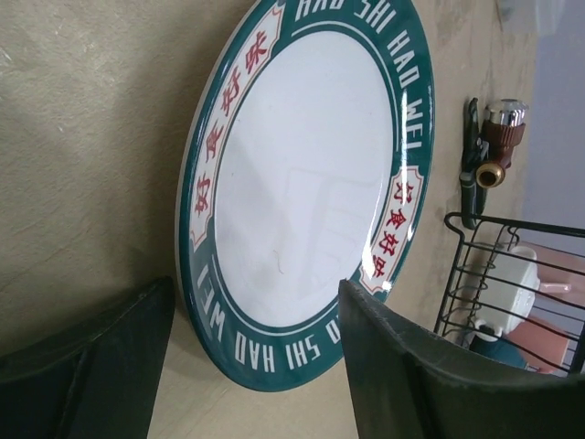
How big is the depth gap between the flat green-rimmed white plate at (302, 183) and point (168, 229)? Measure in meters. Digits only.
0.048
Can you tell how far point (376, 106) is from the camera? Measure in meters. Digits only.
0.226
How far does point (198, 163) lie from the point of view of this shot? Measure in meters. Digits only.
0.120
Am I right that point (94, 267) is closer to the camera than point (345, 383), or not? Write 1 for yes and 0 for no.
1
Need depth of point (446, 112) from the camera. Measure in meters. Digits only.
0.338
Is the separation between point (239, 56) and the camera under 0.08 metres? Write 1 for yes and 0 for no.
0
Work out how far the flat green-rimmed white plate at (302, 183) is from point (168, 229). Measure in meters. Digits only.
0.073
